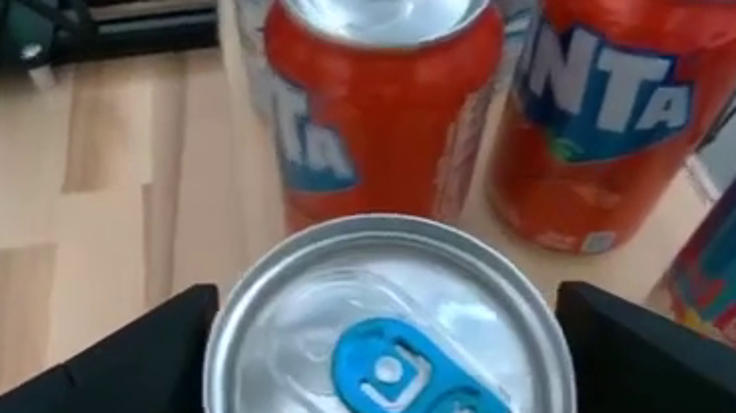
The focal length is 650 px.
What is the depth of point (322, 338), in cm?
9.5
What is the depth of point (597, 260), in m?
0.26
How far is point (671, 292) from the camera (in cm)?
17.3
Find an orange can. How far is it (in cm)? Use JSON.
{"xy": [647, 32], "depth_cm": 16.8}
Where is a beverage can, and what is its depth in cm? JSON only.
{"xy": [389, 372], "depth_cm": 9.2}
